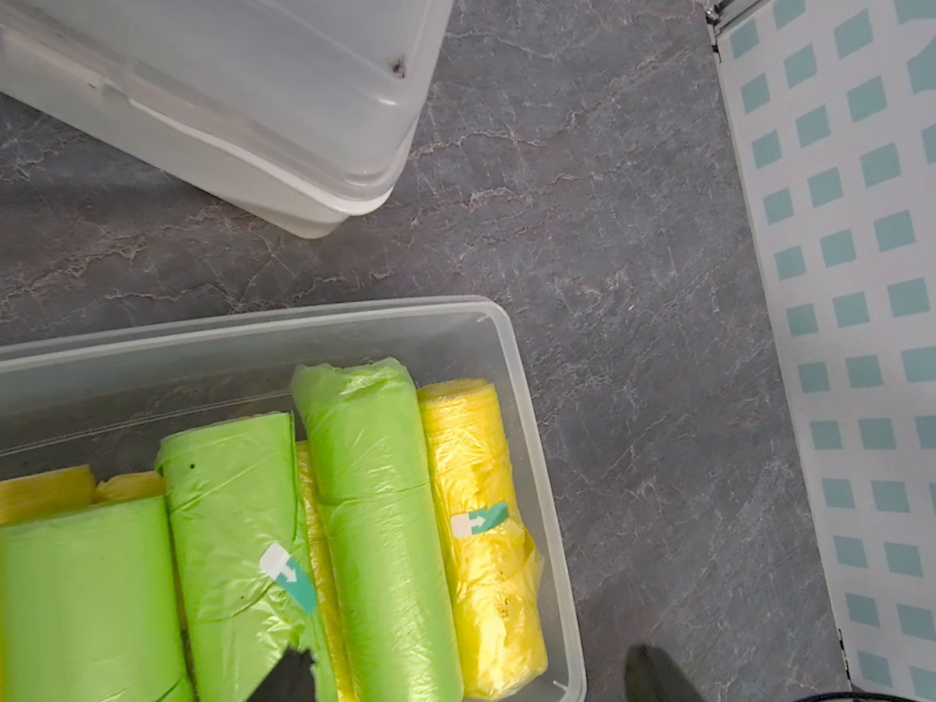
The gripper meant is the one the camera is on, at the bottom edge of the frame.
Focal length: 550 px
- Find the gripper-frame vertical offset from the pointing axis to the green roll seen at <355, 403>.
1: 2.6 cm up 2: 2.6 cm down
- 2
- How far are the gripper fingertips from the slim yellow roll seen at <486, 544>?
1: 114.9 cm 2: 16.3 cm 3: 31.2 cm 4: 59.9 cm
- 2
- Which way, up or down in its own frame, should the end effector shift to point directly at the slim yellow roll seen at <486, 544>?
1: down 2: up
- 1
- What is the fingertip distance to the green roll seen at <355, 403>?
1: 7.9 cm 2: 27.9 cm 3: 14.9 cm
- 3
